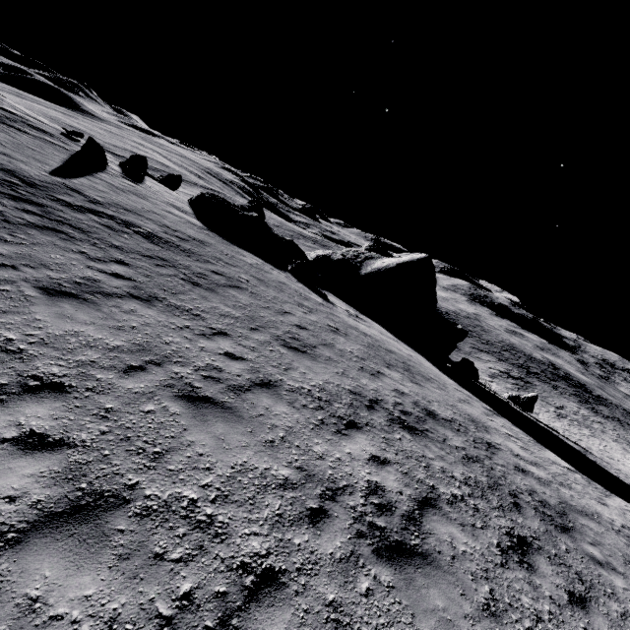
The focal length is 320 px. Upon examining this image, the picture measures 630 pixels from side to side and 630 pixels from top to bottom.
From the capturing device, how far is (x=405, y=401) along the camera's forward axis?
10.1 m

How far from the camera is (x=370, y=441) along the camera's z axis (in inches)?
286

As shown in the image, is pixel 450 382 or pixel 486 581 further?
pixel 450 382

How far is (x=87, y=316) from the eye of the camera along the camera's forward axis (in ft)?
21.7

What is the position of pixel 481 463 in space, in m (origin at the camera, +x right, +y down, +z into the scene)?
(4.68, 4.15, 8.83)

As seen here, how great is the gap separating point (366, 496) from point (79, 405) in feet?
16.2

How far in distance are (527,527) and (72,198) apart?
18.1m

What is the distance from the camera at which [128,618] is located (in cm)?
295

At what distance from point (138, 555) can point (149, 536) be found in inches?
8.2

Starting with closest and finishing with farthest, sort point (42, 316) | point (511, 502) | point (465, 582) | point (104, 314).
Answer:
point (465, 582) → point (42, 316) → point (104, 314) → point (511, 502)

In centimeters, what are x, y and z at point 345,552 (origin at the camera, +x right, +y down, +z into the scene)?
(43, 340, 450)

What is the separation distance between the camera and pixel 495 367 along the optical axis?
50.3 metres

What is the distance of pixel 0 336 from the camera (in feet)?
17.0

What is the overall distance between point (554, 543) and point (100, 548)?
28.9ft

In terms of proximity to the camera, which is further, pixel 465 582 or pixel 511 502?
pixel 511 502

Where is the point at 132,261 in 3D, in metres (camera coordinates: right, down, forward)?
(-5.80, -1.70, 10.01)

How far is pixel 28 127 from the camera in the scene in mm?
19406

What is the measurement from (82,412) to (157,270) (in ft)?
21.6

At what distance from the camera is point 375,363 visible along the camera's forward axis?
39.5 ft

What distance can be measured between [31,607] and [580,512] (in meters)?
12.1

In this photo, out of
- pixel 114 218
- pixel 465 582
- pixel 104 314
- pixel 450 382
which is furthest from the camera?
pixel 450 382

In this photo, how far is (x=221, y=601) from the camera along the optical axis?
3375 mm

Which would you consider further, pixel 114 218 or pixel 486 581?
pixel 114 218
